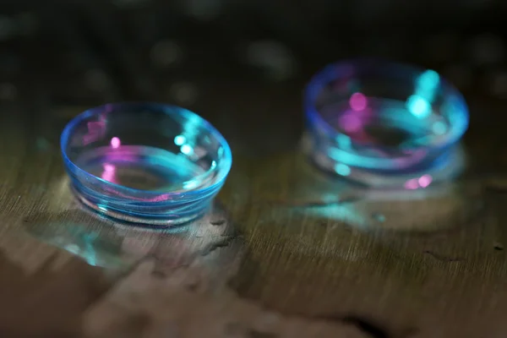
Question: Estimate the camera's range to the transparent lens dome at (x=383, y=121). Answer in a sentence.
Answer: Relative to the camera, the transparent lens dome at (x=383, y=121) sits at a depth of 8.8 centimeters.

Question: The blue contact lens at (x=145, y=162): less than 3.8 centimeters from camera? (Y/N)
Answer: N

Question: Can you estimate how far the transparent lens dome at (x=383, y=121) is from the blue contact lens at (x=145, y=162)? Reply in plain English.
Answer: Straight-line distance, the blue contact lens at (x=145, y=162) to the transparent lens dome at (x=383, y=121): 2.3 centimeters.

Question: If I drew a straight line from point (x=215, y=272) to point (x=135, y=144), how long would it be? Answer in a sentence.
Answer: Measured in 3D, the distance from point (x=215, y=272) to point (x=135, y=144) is 1.5 centimeters.

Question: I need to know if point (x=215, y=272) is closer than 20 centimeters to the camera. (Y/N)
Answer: Y

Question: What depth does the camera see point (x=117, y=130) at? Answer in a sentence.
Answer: As far as I can tell, point (x=117, y=130) is 8.0 centimeters from the camera.

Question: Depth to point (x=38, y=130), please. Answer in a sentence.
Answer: Along the camera's viewing axis, point (x=38, y=130) is 8.0 centimeters out.

